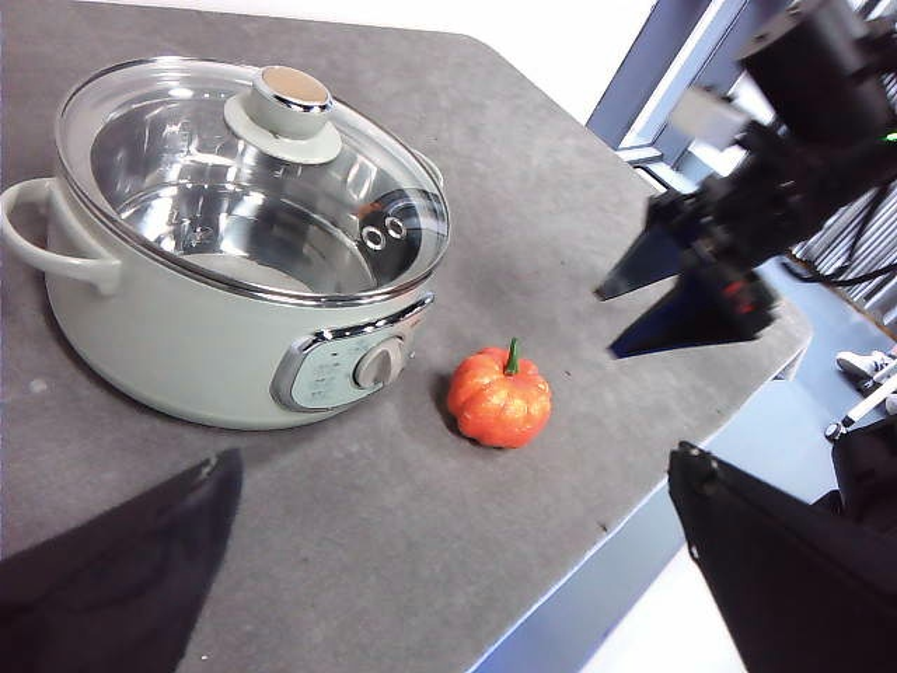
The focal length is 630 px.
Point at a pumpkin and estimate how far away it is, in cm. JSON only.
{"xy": [499, 398], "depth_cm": 48.2}
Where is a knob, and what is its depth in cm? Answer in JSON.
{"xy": [379, 368], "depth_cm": 40.1}
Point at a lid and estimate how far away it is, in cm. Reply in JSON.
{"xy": [288, 213], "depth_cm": 48.4}
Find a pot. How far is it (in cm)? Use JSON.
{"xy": [247, 239], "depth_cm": 50.2}
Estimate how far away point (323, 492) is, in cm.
42.0
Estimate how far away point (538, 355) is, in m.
0.61
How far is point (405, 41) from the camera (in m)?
1.06
